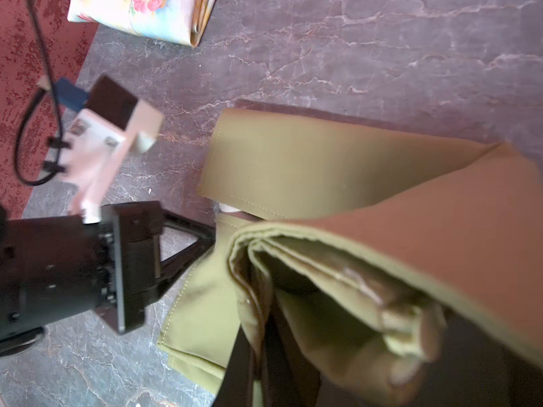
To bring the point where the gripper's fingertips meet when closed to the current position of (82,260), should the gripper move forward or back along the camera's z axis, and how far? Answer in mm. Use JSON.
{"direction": "forward", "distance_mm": 23}

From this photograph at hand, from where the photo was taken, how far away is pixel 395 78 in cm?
19.3

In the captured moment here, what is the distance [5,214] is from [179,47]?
0.26m

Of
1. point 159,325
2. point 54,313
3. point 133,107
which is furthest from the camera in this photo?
point 159,325

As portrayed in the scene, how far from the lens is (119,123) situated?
0.472 ft

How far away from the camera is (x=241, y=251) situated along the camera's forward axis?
76mm

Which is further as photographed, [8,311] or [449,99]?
[449,99]

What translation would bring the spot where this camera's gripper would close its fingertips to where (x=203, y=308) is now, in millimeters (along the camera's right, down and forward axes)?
(-54, 41, 111)

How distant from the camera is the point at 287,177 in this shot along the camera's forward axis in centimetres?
18.9

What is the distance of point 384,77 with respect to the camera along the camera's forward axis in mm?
196

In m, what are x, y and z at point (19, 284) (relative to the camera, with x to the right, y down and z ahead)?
(-0.119, 0.036, 0.099)

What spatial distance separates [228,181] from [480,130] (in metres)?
0.19

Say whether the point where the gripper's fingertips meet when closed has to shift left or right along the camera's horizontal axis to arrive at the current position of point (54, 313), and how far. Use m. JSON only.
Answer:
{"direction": "left", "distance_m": 0.104}

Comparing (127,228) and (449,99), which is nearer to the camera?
(127,228)

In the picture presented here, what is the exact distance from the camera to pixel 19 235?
10.5 centimetres

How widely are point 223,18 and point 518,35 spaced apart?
259mm

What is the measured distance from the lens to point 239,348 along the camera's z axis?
0.07 m

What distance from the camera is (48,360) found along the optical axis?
10.89 inches

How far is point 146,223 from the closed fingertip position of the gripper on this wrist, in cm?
8.0

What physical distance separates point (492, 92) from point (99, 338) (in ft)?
1.40

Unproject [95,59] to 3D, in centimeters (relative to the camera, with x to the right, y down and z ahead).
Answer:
(-27.2, -20.7, 32.5)

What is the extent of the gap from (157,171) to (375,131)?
0.23m

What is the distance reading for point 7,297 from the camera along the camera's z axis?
0.10 metres

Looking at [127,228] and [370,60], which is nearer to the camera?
[127,228]

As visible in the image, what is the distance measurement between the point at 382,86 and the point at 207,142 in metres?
0.17

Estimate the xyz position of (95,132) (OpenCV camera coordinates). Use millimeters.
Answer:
(-114, -43, 138)

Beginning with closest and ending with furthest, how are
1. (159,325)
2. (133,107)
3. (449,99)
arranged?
1. (133,107)
2. (449,99)
3. (159,325)
